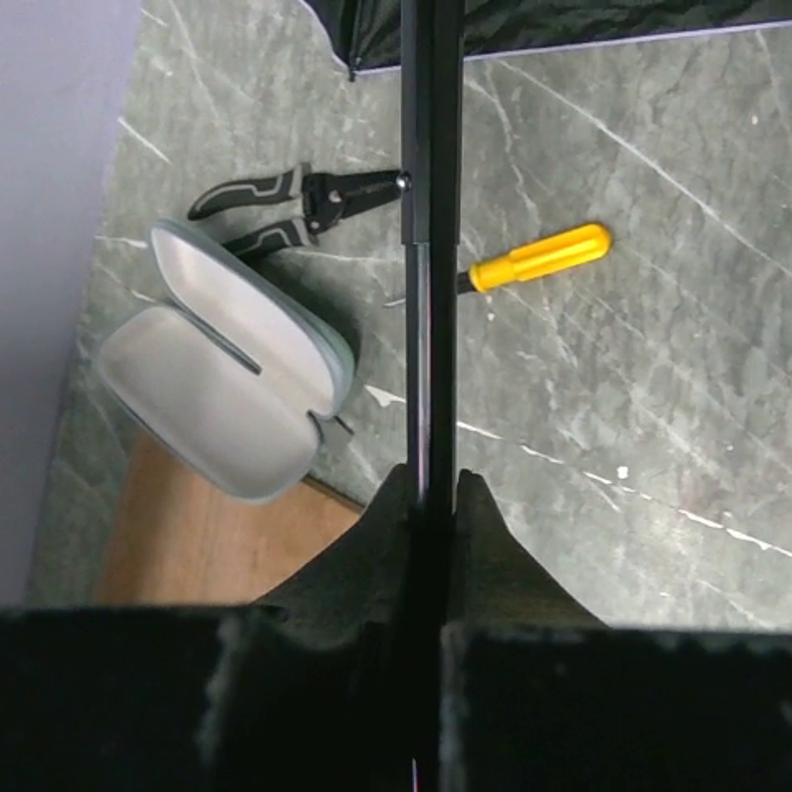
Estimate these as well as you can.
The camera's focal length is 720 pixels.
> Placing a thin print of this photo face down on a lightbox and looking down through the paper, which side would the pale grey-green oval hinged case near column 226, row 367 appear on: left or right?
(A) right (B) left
A
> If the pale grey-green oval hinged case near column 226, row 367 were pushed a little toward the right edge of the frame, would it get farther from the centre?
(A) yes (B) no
B
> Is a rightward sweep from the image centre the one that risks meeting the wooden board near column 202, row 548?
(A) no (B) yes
A
